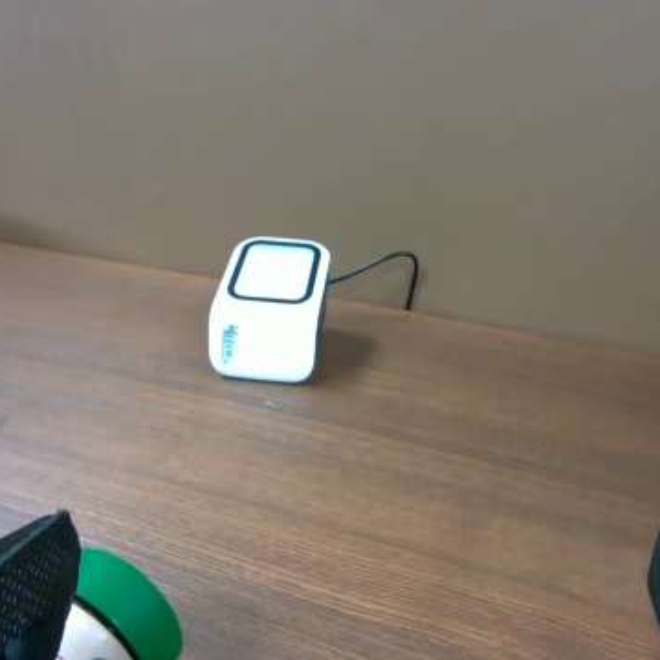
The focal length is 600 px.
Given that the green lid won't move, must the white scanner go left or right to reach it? Left
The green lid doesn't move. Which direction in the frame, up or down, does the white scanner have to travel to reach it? Down
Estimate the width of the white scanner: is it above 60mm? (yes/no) Yes
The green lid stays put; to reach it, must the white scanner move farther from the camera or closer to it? Closer
